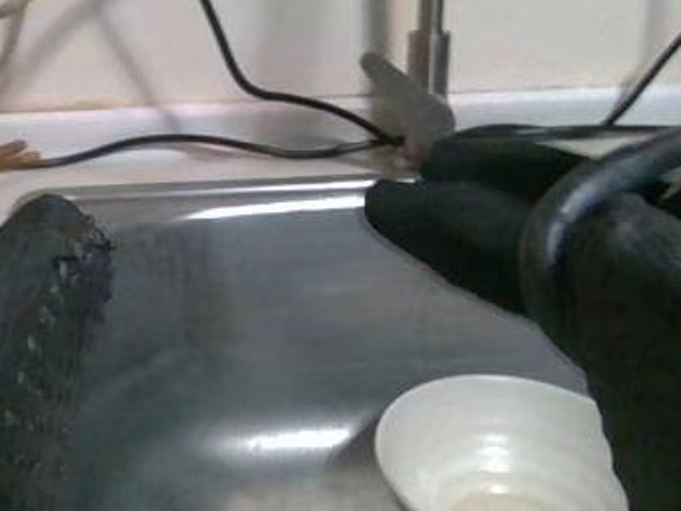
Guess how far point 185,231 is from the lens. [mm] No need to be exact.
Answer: 471 mm
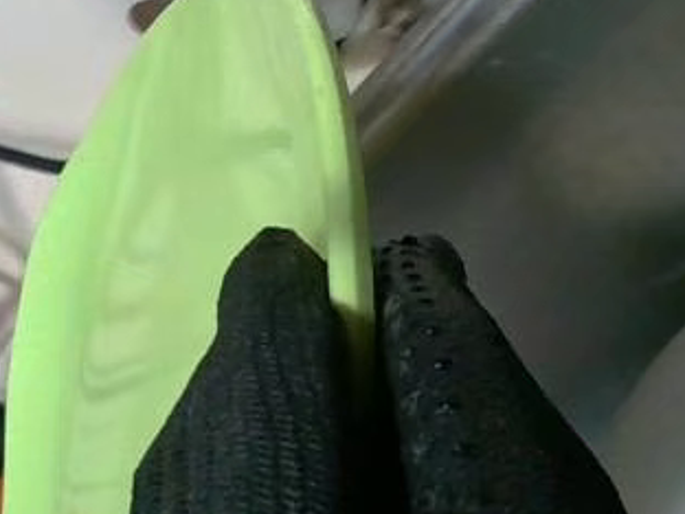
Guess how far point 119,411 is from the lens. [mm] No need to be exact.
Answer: 215 mm
